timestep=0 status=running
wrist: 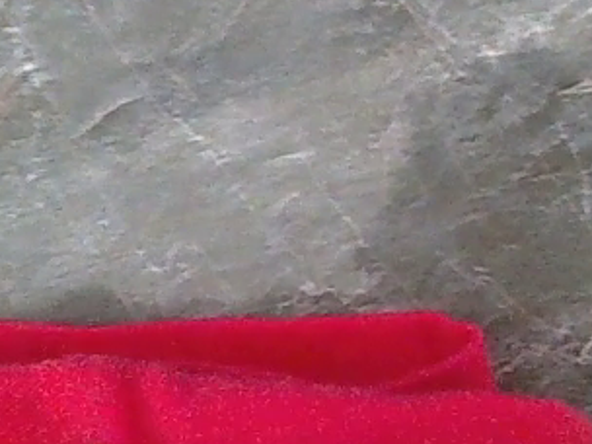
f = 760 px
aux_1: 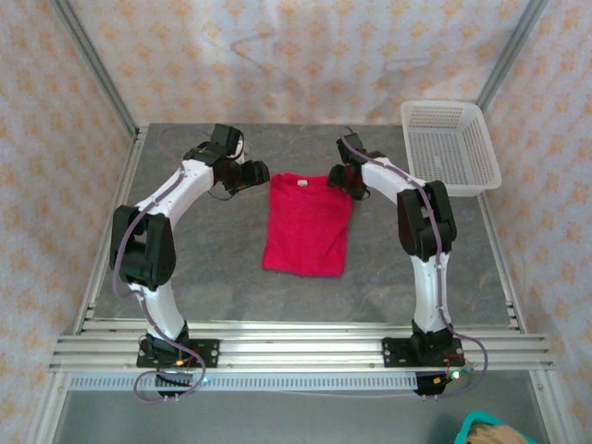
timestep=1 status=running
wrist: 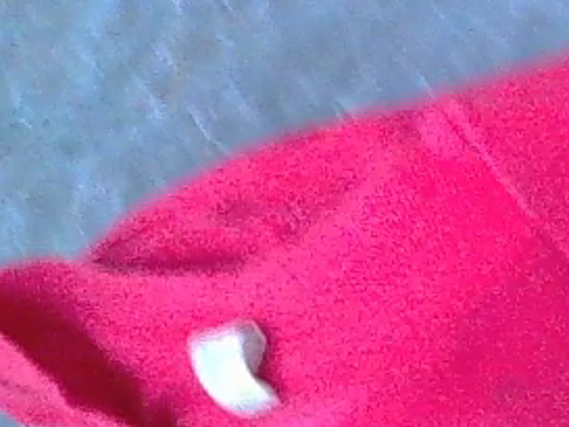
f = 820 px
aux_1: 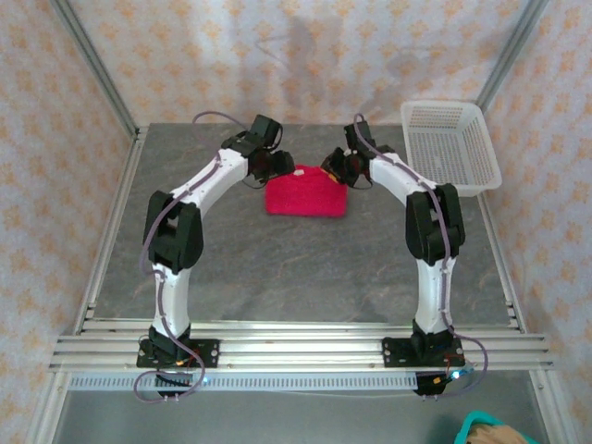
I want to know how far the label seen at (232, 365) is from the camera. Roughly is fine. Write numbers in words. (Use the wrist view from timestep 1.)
seven inches
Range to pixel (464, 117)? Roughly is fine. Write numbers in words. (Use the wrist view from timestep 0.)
four inches
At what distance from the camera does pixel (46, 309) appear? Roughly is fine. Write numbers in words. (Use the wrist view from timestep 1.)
eight inches
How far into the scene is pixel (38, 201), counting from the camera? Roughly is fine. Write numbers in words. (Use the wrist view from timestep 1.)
thirteen inches
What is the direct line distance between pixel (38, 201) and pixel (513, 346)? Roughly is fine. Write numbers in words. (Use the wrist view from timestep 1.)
ten inches
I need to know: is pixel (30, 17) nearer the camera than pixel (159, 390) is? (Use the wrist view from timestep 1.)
no
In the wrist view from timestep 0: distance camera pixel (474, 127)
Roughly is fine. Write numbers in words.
three inches
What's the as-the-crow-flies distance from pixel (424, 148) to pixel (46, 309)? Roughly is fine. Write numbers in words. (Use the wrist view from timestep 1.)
four inches
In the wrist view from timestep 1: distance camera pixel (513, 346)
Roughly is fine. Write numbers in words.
five inches
